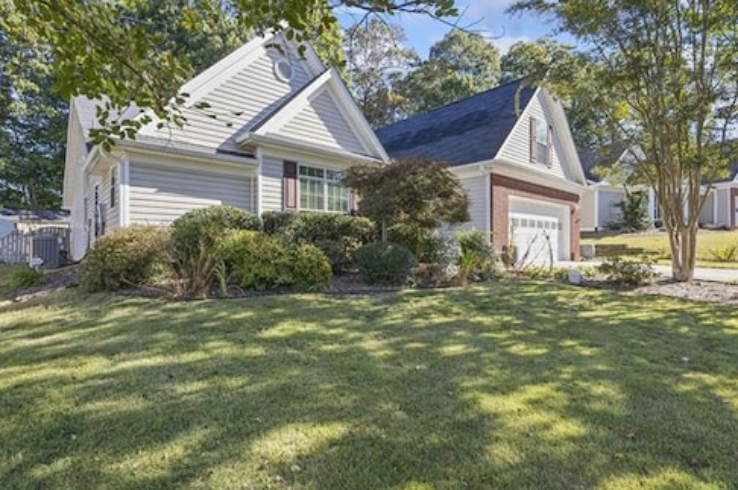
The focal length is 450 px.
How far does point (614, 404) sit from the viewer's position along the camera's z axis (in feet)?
11.3

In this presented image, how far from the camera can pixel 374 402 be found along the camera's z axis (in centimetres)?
331

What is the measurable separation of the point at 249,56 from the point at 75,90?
9663mm

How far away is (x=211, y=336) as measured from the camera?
15.9 ft

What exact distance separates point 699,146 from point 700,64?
1.63 m

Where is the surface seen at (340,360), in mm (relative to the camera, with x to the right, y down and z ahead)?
(-270, 1088, 4268)

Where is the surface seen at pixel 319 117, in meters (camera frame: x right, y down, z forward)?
(-1.35, -3.46, 12.17)

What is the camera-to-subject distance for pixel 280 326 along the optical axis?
5311 millimetres

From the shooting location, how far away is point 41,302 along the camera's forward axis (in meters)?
6.82

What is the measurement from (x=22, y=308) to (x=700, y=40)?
1322 centimetres

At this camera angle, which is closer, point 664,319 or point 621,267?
point 664,319

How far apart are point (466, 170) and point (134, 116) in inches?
386

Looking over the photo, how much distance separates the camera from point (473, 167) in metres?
14.6

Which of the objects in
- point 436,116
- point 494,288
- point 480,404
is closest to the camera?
point 480,404

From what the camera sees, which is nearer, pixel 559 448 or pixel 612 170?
pixel 559 448

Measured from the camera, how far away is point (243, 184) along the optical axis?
11.2 meters

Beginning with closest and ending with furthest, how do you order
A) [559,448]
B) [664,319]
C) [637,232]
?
[559,448] → [664,319] → [637,232]

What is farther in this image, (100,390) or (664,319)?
(664,319)

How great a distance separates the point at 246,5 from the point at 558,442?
130 inches

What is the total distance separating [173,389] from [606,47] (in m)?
10.5

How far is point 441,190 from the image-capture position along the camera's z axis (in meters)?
9.76

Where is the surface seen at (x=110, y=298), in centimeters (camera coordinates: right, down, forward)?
(-396, 81, 678)

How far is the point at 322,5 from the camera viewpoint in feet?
9.56
